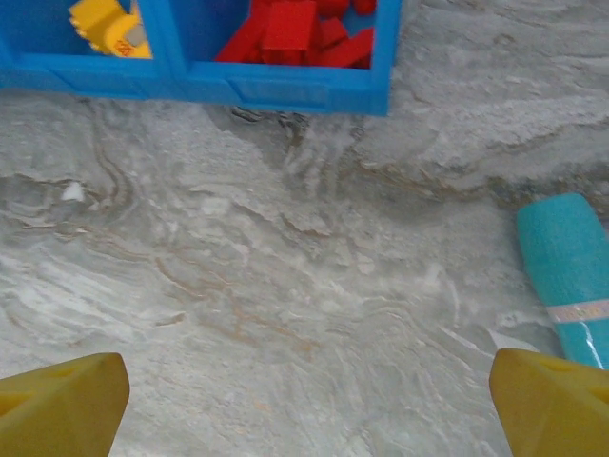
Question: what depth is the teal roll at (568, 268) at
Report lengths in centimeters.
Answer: 20.4 cm.

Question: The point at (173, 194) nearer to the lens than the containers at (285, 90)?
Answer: No.

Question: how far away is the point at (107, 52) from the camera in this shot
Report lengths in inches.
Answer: 13.5 in.

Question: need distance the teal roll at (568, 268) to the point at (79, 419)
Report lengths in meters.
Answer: 0.232 m.

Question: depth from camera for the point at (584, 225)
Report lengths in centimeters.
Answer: 20.6 cm.

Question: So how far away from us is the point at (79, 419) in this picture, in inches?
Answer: 3.0 in.

